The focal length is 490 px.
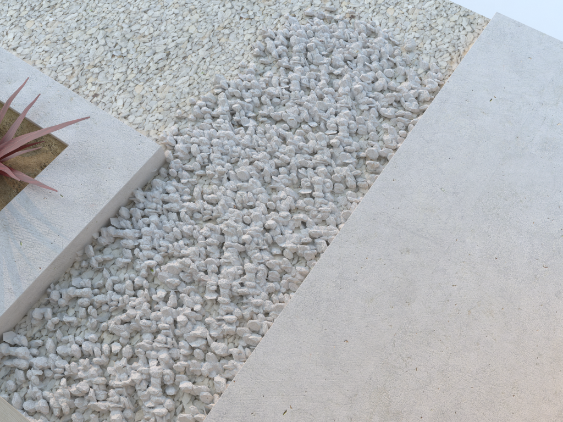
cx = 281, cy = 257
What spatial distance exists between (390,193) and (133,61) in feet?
4.68

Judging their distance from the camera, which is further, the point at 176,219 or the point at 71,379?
the point at 176,219

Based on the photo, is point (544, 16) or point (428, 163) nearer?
point (428, 163)

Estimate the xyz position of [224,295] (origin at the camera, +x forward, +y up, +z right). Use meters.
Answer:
(1.90, -0.15, -0.22)

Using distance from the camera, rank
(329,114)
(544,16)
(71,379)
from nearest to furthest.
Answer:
(71,379), (329,114), (544,16)

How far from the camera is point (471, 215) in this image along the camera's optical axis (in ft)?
6.63

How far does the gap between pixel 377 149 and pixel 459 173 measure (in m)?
0.37

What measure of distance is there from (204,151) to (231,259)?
1.78ft

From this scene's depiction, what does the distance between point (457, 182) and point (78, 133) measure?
5.39ft

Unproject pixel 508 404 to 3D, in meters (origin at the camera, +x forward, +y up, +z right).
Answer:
(1.73, -0.52, 0.81)

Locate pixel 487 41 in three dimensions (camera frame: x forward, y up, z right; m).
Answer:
(2.39, 1.06, 1.02)

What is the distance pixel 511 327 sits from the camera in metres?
1.84

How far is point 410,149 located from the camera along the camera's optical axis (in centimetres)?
214

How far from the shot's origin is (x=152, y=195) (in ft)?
6.78

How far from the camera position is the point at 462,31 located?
2.49 m

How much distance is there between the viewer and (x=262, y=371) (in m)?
1.77

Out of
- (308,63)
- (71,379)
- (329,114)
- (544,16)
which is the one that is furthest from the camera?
(544,16)

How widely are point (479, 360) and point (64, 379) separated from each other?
1.53m

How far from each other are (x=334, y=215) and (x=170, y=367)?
90cm

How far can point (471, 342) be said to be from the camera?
71.4 inches

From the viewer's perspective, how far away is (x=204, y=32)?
8.15 ft

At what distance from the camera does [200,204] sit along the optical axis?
2.06 meters
